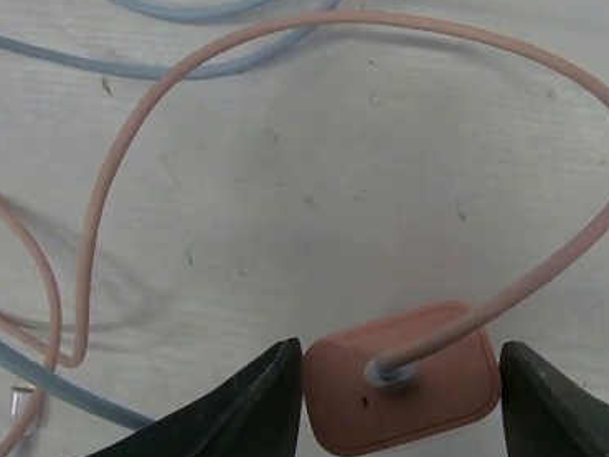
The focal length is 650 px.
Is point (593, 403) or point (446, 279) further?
point (446, 279)

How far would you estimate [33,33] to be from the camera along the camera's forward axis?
0.652 feet

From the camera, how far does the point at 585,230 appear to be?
177 millimetres

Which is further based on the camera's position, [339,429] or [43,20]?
[43,20]

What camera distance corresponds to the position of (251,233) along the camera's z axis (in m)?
0.195

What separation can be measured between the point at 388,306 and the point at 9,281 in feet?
0.379

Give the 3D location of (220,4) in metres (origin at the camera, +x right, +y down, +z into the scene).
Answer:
(-0.022, -0.061, 0.188)

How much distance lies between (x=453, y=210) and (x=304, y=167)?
44 mm

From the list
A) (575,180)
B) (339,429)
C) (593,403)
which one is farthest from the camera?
(575,180)

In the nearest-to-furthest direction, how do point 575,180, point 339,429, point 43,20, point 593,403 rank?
point 593,403 < point 339,429 < point 575,180 < point 43,20

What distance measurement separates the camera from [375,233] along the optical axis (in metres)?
0.188

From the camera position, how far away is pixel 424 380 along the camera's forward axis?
0.136 metres

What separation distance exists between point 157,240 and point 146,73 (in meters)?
0.047

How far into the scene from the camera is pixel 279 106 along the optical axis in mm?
188

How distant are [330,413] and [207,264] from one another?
0.244 feet

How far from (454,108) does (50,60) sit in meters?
0.115

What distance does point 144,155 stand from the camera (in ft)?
0.649

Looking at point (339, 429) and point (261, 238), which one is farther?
point (261, 238)

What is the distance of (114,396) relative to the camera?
210 millimetres

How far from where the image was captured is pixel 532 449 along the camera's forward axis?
10.9 cm

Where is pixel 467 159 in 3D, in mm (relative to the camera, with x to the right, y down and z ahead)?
(46, -20, 180)

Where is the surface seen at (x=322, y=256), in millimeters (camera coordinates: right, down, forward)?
(6, 8, 192)

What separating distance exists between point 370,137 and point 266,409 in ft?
0.306
